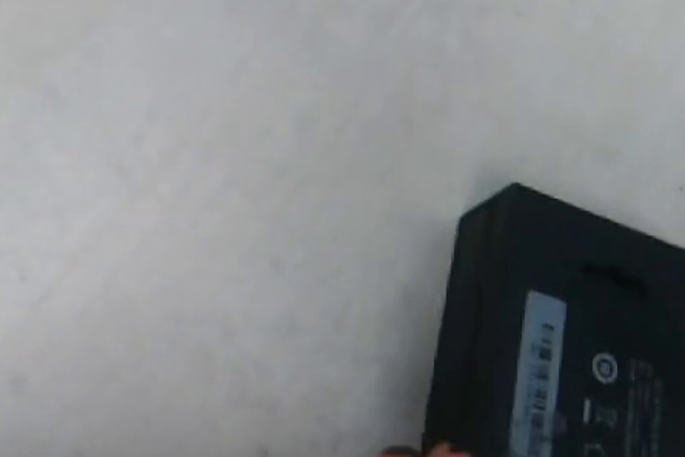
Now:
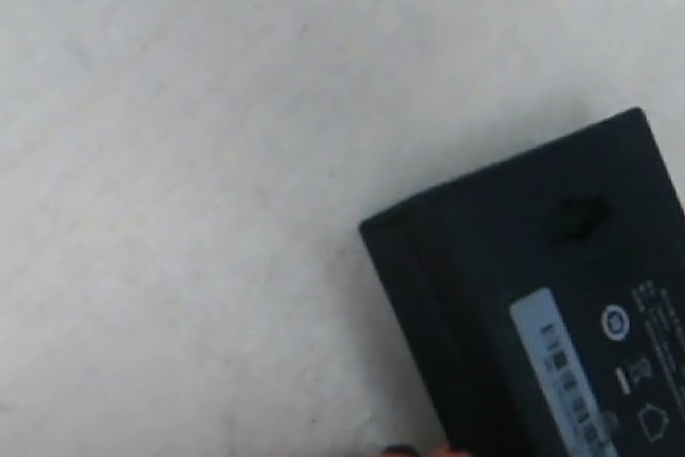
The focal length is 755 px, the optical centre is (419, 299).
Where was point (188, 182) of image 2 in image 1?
[215, 285]
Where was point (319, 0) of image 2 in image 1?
[312, 122]
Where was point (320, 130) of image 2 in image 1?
[321, 228]
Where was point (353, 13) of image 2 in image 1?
[341, 127]
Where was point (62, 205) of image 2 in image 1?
[117, 316]
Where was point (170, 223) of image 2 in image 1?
[203, 320]
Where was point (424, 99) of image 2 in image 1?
[407, 190]
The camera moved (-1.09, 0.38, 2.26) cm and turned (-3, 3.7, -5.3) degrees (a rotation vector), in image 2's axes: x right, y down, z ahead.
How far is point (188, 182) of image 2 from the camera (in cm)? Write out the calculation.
Same point in image 1: (215, 285)
Lens distortion: small
Without the rotation = (215, 285) rotated by (3, -3.7, 5.3) degrees = (165, 223)
Parallax in y = 223 − 182 = 41 px
Pixels from centre = 223 − 299 = -76 px
Depth = (focal length × move down − pixels from centre × move ahead) ÷ parallax = (755 × 0.38 − (-76) × 2.26) ÷ 41 = (286.9 − (-171.76)) ÷ 41 = 458.66 ÷ 41 = 11.2 cm
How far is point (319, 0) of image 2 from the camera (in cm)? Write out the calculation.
Same point in image 1: (312, 122)
Lens distortion: small
Without the rotation = (312, 122) rotated by (3, -3.7, 5.3) degrees = (279, 66)
Parallax in y = 66 − 0 = 66 px
Pixels from centre = 66 − 299 = -233 px
Depth = (focal length × move down − pixels from centre × move ahead) ÷ parallax = (755 × 0.38 − (-233) × 2.26) ÷ 66 = (286.9 − (-526.58)) ÷ 66 = 813.48 ÷ 66 = 12.3 cm
